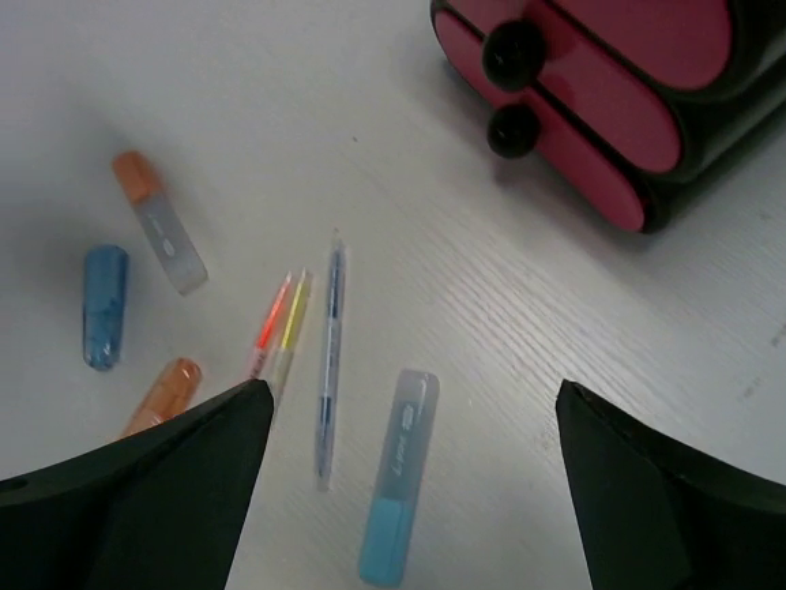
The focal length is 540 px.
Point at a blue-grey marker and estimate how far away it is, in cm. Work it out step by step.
Position in the image: (410, 428)
Endpoints: (377, 585), (419, 373)
Size in the image = √((419 − 377)² + (585 − 373)²) = 216 px
True size ≈ 11.8 cm
Depth = focal length × true size / size in the image = 540 × 11.8 / 216 = 29.5 cm
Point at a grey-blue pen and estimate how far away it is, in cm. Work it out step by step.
Position in the image: (337, 258)
Endpoints: (321, 489), (339, 238)
Size in the image = √((339 − 321)² + (489 − 238)²) = 252 px
True size ≈ 15.7 cm
Depth = focal length × true size / size in the image = 540 × 15.7 / 252 = 33.6 cm
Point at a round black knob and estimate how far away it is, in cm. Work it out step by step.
Position in the image: (512, 55)
Endpoints: (482, 56), (545, 56)
Size in the image = 545 − 482 = 63 px
True size ≈ 2.9 cm
Depth = focal length × true size / size in the image = 540 × 2.9 / 63 = 24.9 cm
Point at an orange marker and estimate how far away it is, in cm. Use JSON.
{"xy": [173, 389], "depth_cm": 33.3}
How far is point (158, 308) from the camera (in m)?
0.36
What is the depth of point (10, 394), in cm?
36.3
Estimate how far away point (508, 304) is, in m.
0.32
